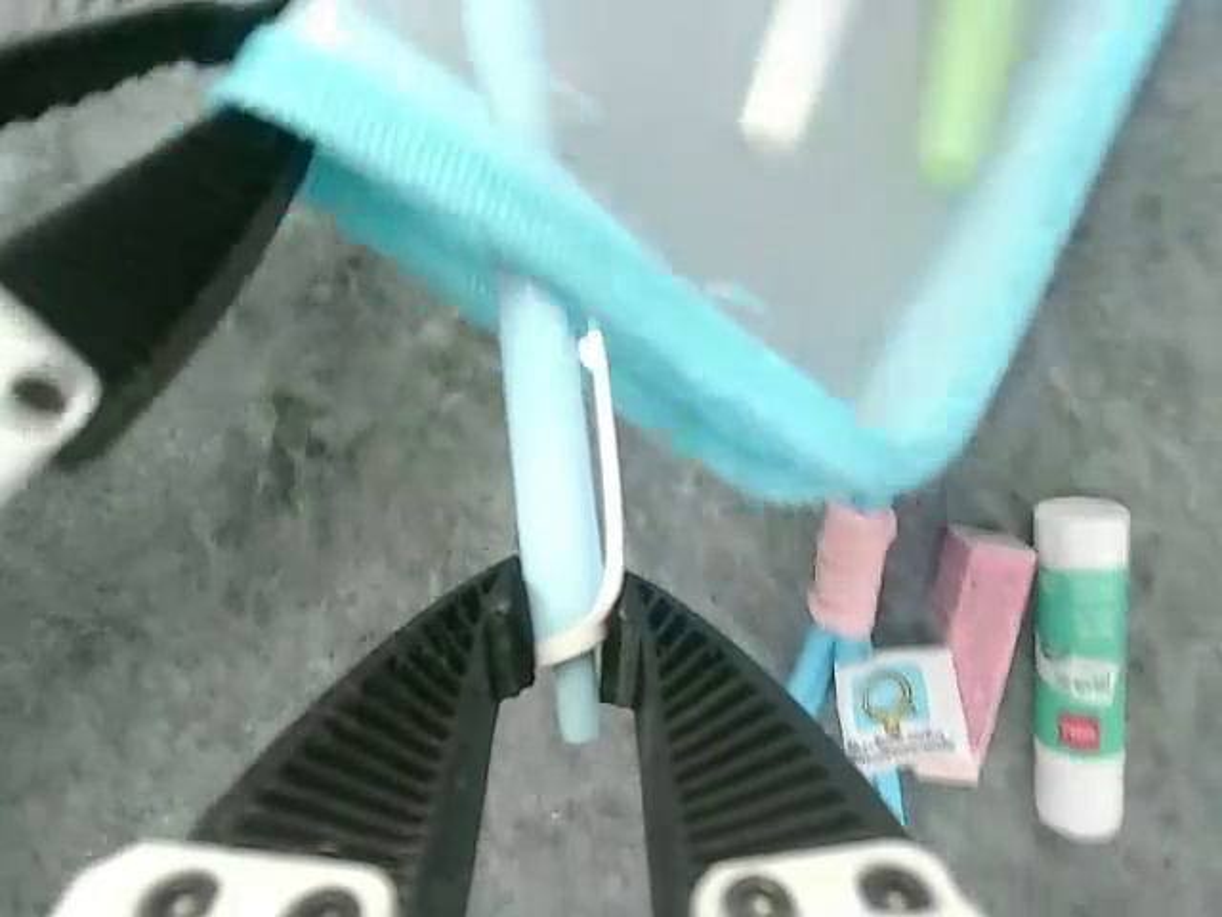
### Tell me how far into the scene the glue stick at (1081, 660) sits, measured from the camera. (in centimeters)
Approx. 20.1 cm.

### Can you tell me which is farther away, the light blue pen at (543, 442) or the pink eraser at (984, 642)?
The pink eraser.

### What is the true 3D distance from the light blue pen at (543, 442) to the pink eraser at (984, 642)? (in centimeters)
Approx. 13.0 cm.

